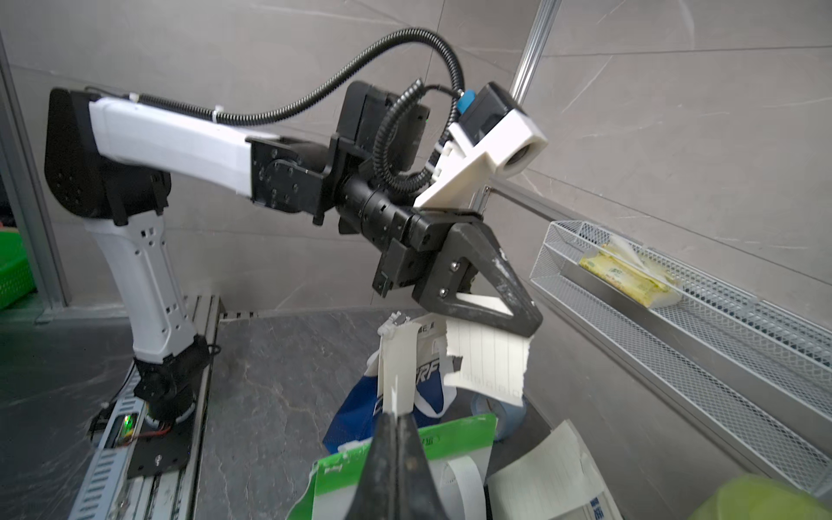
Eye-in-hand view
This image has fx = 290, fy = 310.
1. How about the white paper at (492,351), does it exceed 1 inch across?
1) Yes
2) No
1)
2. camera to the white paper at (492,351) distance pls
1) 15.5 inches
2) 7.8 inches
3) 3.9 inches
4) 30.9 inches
2)
